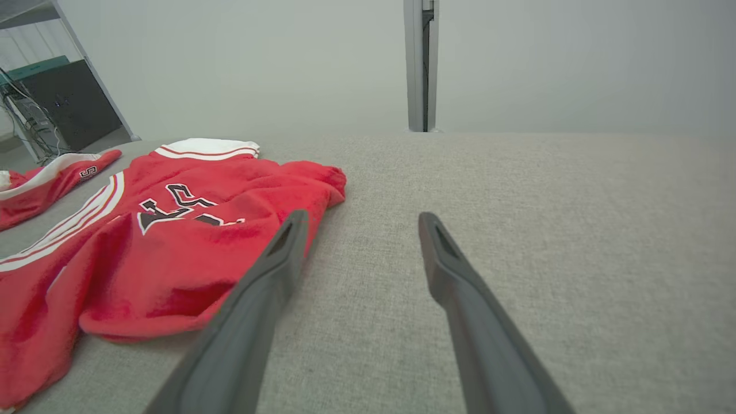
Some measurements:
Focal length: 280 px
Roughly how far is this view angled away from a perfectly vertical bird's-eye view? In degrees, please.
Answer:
52
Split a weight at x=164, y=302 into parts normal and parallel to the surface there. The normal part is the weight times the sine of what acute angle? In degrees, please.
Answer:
24
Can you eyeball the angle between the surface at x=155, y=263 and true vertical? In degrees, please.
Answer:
50
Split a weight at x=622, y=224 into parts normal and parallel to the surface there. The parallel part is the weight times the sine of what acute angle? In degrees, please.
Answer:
0
